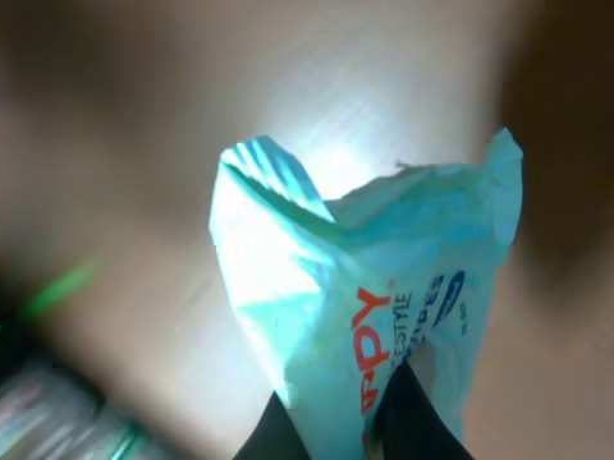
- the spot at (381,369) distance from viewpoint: 7.2 centimeters
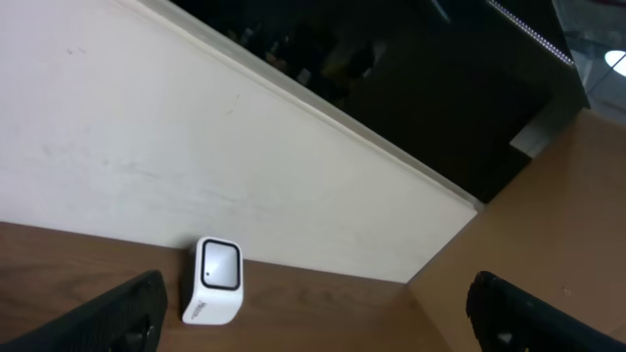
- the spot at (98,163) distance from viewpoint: 43.8 centimeters
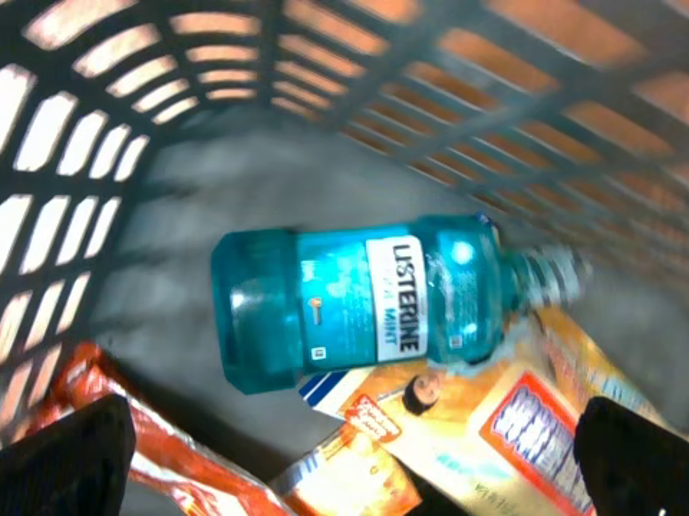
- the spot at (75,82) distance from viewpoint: 12.6 centimeters
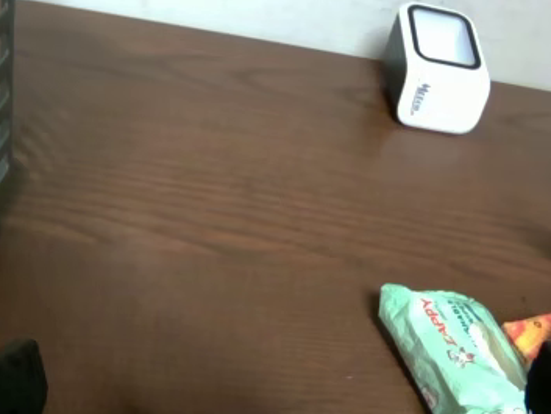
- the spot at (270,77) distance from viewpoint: 51.2 centimeters
